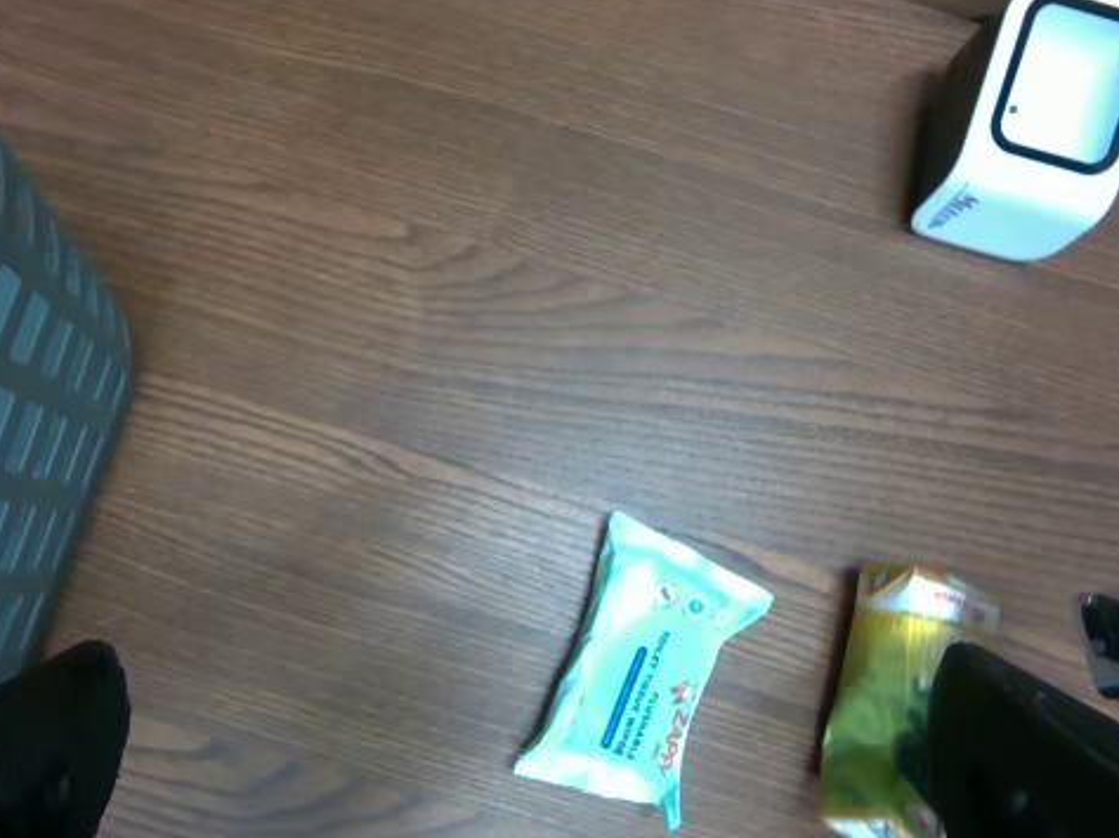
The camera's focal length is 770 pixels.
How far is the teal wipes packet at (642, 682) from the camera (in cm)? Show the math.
Real size ≈ 12.3 cm
Opposite edges: (600, 793), (694, 551)
Apparent size = √((694 − 600)² + (793 − 551)²) = 260 px
Distance from the camera = focal length × real size / apparent size = 770 × 12.3 / 260 = 36.4 cm
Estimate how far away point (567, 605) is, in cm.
39.4
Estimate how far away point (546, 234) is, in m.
0.437
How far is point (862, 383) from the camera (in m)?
0.435
